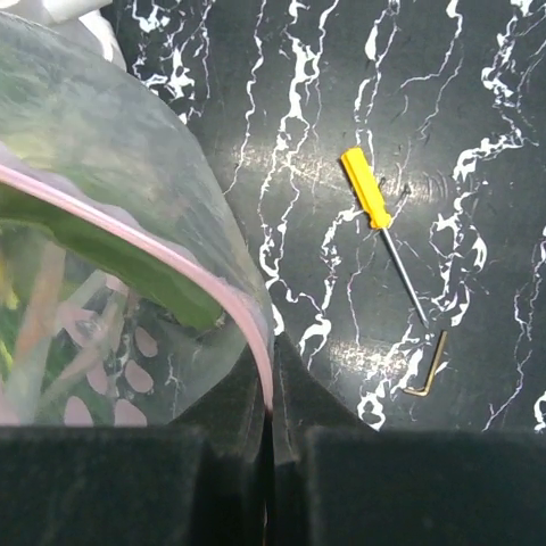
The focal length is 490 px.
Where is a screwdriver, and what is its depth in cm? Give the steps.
Location: (354, 158)
Opposite edges: (349, 150), (428, 326)
Span in pixels = sqrt((428 - 349)^2 + (326 - 150)^2) = 193 px
Real span ≈ 16.3 cm
Depth = focal length * real span / span in pixels = 490 * 16.3 / 193 = 41.4 cm
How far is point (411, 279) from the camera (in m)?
0.421
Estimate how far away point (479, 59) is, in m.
0.402
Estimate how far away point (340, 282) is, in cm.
42.2
